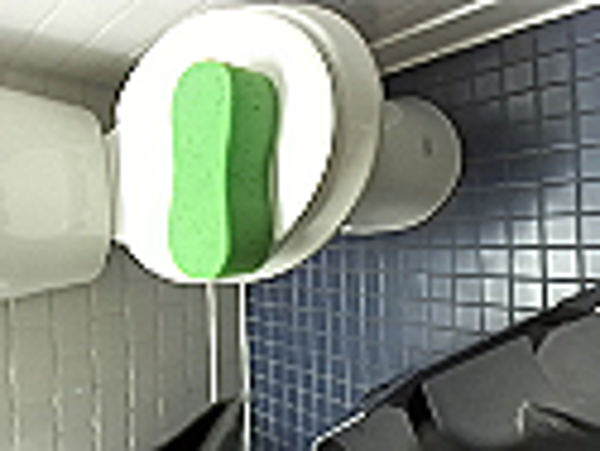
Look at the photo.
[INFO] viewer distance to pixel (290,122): 0.448 m
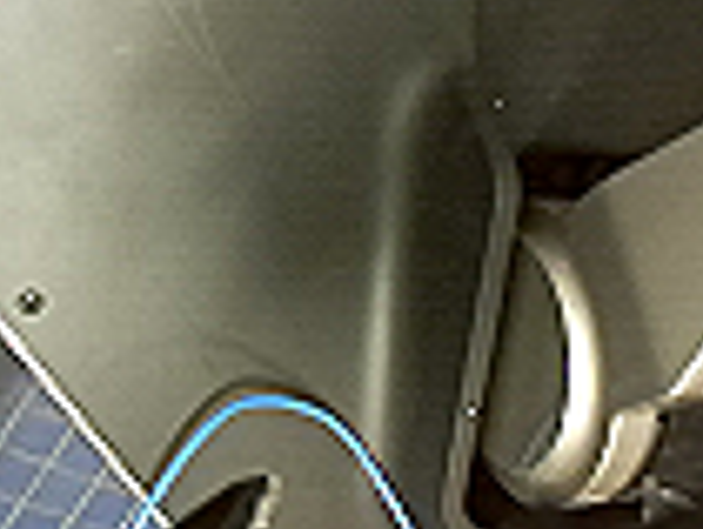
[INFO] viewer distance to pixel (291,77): 0.242 m
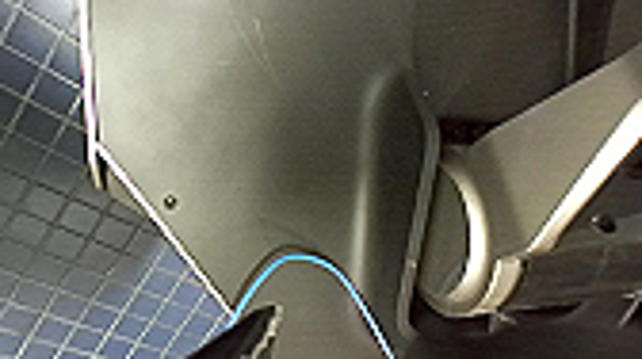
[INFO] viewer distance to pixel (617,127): 0.161 m
